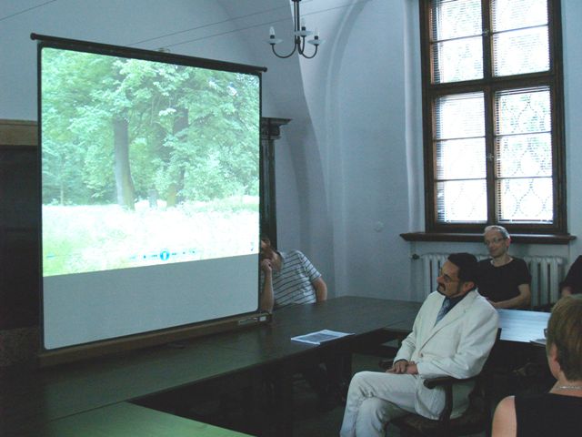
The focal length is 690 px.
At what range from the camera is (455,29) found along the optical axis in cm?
609

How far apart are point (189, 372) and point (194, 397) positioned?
15 cm

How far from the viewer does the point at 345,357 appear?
4695mm

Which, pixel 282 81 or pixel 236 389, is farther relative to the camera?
pixel 282 81

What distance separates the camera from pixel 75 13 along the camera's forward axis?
4.89 meters

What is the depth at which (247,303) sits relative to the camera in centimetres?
409

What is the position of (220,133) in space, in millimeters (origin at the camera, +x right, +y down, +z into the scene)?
(-412, -497, 4031)

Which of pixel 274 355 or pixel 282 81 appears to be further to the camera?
pixel 282 81

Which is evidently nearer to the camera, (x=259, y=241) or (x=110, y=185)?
(x=110, y=185)

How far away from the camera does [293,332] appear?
3.75 metres

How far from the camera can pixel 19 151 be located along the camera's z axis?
3.38 metres

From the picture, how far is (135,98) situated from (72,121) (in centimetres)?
43

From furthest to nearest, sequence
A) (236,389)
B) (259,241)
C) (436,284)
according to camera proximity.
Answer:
(436,284), (259,241), (236,389)

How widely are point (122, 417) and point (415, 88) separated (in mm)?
4645

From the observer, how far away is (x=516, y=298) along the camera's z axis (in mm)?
5055

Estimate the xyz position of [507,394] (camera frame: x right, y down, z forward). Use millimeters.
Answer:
(1515, 1230, 4820)

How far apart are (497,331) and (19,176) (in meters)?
2.39

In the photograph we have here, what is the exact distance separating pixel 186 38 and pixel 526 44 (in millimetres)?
2807

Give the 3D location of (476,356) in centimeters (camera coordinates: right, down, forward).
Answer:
(80, 60, 300)

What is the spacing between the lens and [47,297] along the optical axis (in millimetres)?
3217

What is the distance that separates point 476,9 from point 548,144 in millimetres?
1336

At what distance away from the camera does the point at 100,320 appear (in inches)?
133

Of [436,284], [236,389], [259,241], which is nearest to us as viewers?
[236,389]
